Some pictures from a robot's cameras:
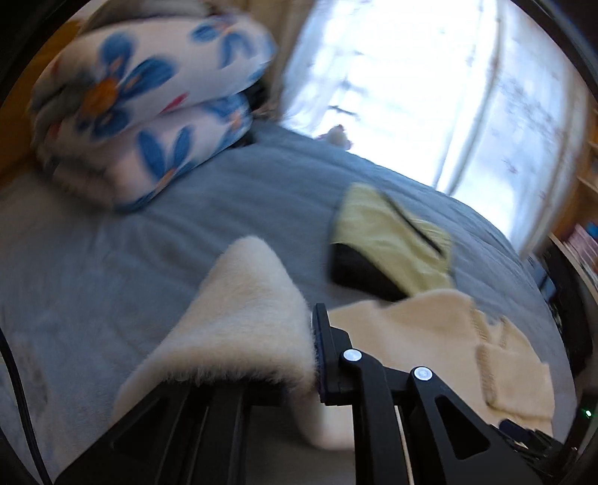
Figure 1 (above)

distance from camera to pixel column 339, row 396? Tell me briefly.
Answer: Approximately 2.5 inches.
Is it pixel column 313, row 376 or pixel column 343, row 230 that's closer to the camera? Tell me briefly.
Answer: That's pixel column 313, row 376.
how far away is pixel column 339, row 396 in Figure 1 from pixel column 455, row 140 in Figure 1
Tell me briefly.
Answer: I'd say 52.7 inches.
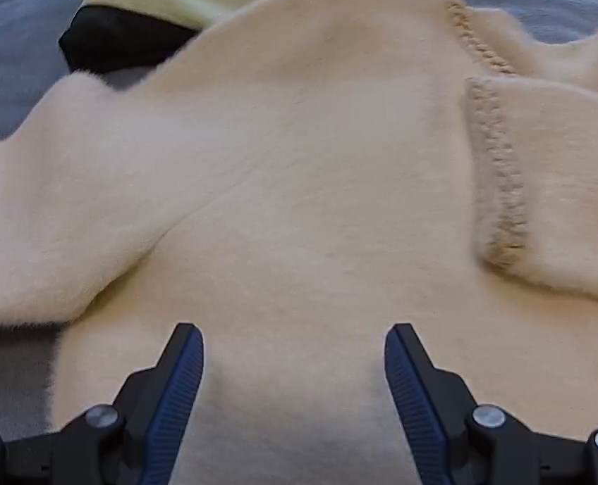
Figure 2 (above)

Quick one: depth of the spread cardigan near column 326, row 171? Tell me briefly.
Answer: I'd estimate 8.3 inches.
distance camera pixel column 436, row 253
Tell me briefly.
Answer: Roughly 7.1 inches.
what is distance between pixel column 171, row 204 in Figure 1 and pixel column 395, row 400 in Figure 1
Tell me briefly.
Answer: My estimate is 18.4 inches.
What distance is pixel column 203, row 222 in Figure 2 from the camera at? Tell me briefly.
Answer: I'd say 7.8 inches.
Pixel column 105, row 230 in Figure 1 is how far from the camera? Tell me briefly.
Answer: 11.6 inches.
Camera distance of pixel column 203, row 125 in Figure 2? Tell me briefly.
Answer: The camera is 9.4 inches from pixel column 203, row 125 in Figure 2.
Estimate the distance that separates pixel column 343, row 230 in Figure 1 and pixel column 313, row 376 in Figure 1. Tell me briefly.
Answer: 13.6 inches or so.
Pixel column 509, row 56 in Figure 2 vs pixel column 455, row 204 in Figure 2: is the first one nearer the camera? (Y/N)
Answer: N
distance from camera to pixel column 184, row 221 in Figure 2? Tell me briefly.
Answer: Roughly 7.8 inches from the viewpoint.
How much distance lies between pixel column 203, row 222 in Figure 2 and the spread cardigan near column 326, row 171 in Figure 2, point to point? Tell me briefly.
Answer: Roughly 2.5 inches in a straight line.
